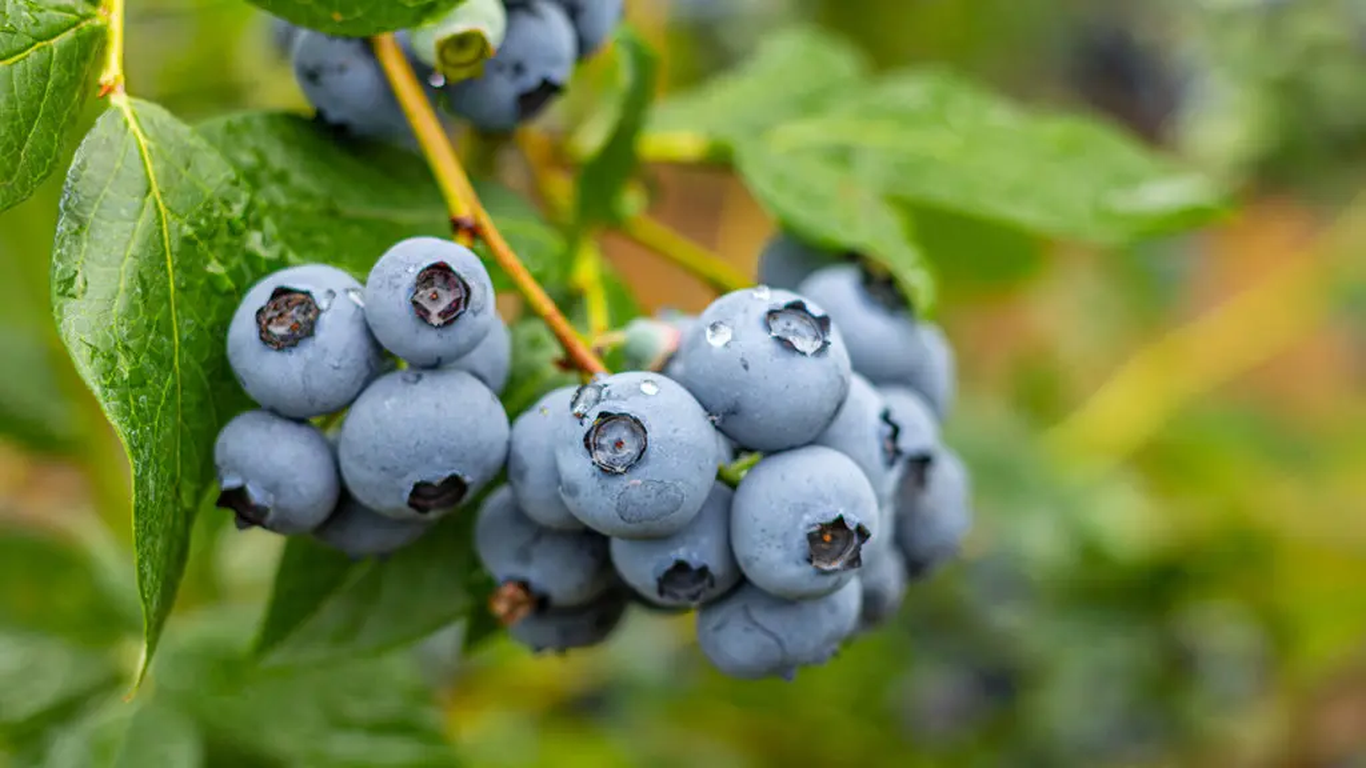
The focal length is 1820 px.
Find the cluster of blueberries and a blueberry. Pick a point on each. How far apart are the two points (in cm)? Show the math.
Cluster of blueberries: pixel (614, 451), depth ~ 16.0 cm
Blueberry: pixel (765, 368), depth ~ 16.5 cm
Gap in the image plane ~ 1.5 cm
Depth gap = 16.5 - 16.0 = 0.5 cm
Total distance = sqrt(gap in the image plane**2 + depth gap**2) = sqrt(1.5**2 + 0.5**2) = 1.6 cm
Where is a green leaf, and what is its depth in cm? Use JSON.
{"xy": [155, 316], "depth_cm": 16.4}
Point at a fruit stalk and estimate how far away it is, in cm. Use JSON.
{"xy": [471, 204], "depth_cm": 17.9}
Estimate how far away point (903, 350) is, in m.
0.199
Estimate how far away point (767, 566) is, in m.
0.166
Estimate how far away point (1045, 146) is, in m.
0.240
